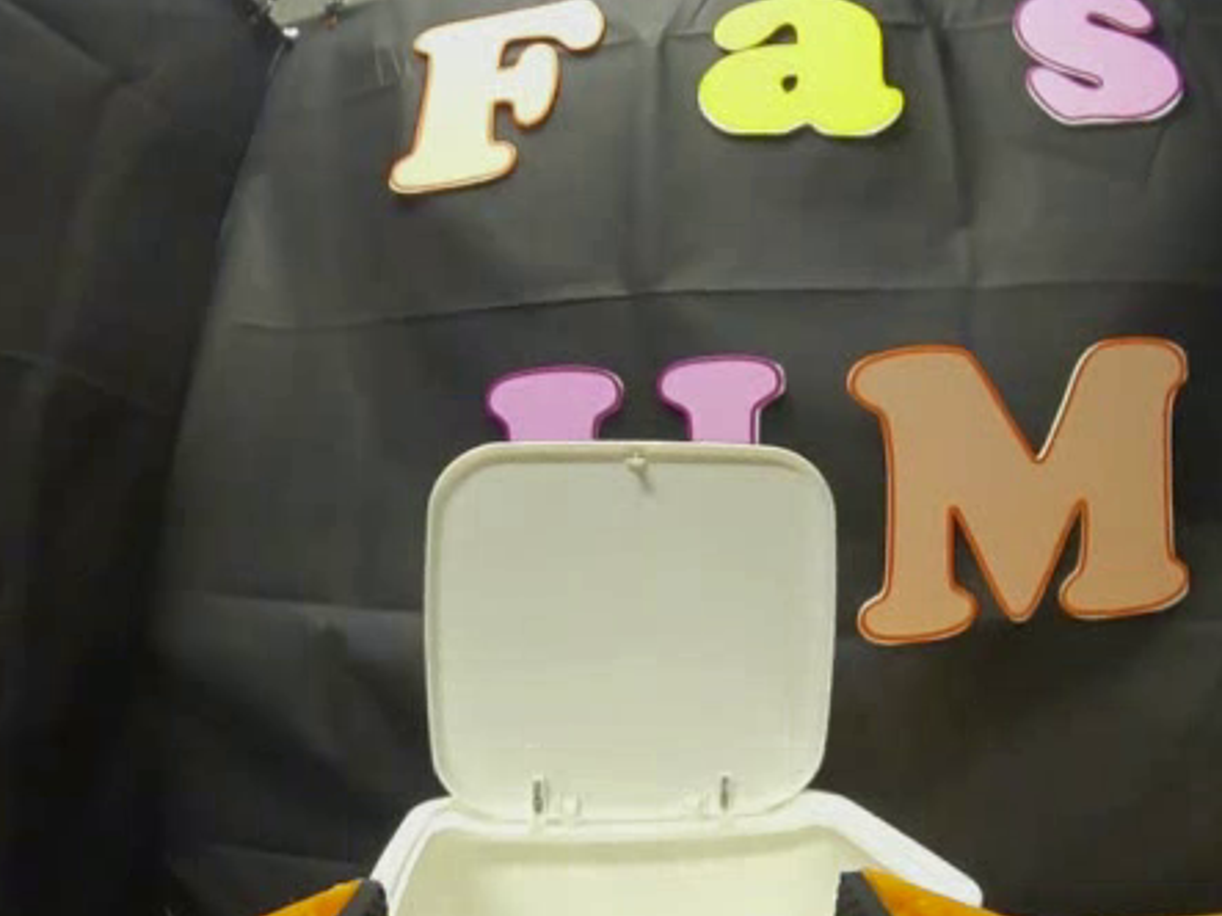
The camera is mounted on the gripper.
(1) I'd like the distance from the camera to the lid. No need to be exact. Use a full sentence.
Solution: From the viewpoint of this photo, the lid is 390 millimetres away.
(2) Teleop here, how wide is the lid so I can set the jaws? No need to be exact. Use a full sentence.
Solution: Side to side, the width of the lid is about 189 millimetres.
